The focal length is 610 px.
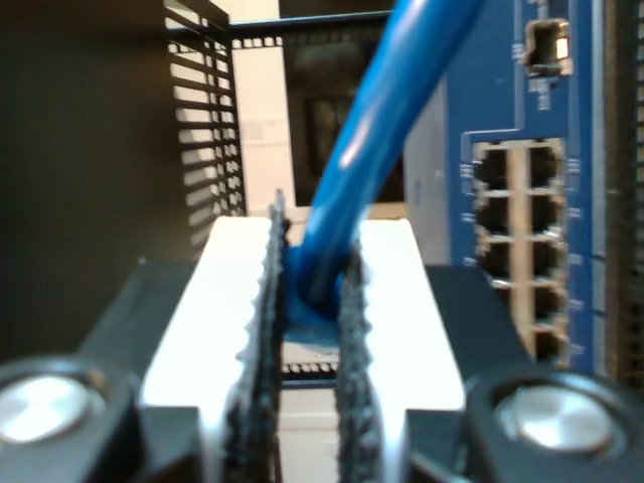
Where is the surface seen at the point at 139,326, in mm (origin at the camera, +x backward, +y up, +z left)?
(-76, -11, 23)

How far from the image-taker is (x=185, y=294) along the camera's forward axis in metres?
0.083

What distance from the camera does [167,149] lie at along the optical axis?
39.8 centimetres

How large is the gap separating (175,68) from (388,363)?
1.274 ft

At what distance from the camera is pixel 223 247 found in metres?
0.095

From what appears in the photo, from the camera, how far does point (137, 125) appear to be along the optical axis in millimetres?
353

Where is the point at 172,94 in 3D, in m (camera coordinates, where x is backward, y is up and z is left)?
(-0.412, 0.097, 0.105)

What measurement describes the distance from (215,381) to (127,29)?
1.059 feet

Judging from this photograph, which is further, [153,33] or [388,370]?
[153,33]

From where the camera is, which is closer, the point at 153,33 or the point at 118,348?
the point at 118,348

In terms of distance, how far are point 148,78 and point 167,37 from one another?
51 millimetres

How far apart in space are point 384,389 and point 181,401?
21mm

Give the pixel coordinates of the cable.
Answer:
[352,162]

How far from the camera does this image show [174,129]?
0.412 metres

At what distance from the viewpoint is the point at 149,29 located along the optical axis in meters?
0.374

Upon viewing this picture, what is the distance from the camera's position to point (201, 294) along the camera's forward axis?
0.083 m

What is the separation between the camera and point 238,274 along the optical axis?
8.8 cm
